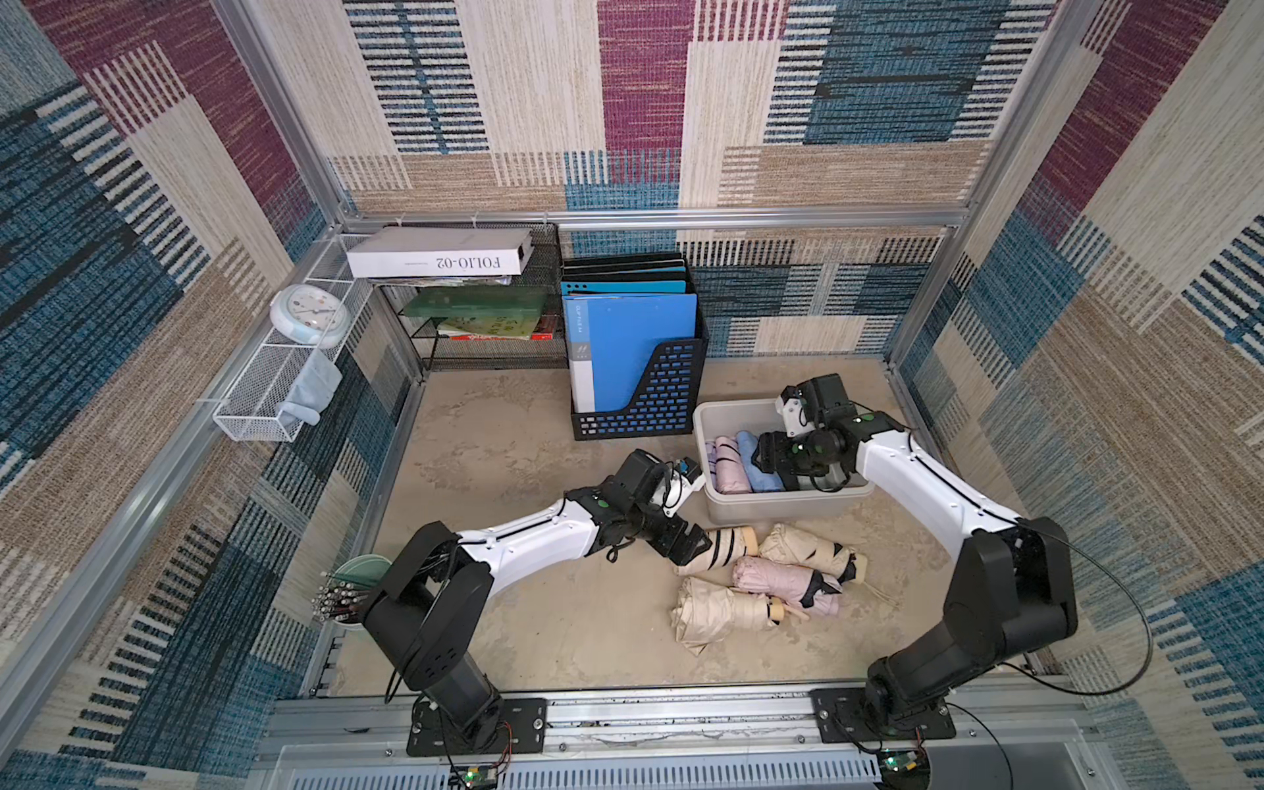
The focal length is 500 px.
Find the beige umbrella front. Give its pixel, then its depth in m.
(703, 612), 0.796 m
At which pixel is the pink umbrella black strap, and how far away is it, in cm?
(814, 592), 82.3 cm
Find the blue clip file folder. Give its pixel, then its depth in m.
(612, 340), 0.942 m
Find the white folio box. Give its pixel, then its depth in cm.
(513, 247), 80.9 cm
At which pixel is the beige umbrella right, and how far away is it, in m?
(783, 540), 0.875 m
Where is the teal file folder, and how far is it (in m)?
(573, 286), 0.941 m
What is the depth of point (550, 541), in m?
0.56
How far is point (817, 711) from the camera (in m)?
0.75
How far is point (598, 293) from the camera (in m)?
0.93
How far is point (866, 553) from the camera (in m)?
0.91
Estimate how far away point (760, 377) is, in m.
1.21
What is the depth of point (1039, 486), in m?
0.83
